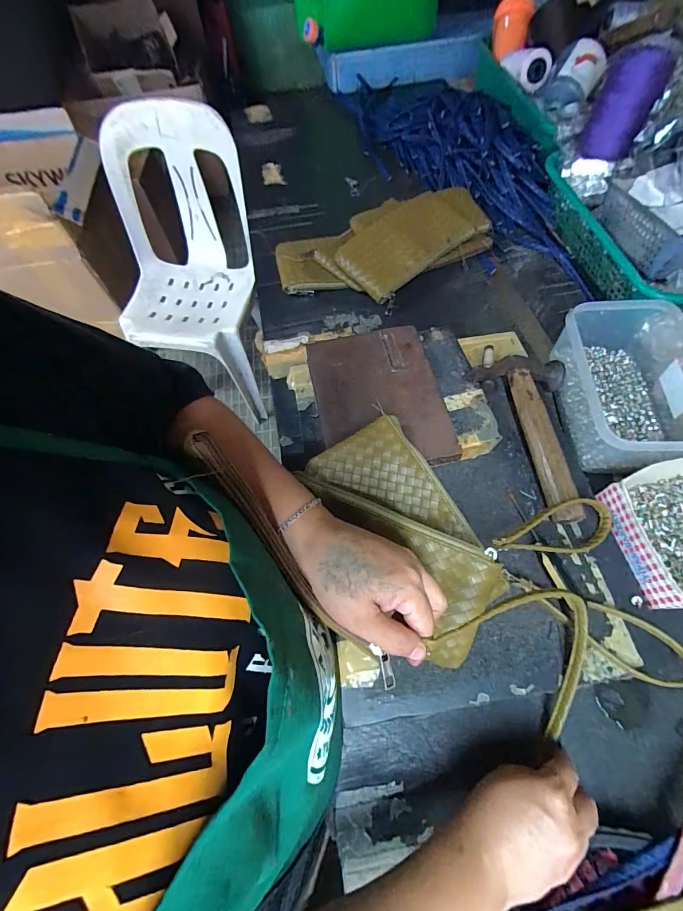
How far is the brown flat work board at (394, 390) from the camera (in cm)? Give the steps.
Opposite edges: (307, 347), (460, 456)
Real span ≈ 20.8 cm
Span in pixels = √((460 - 307)² + (456 - 347)²) = 188 px
Focal length ≈ 380 px
Depth = focal length × real span / span in pixels = 380 × 20.8 / 188 = 42.0 cm
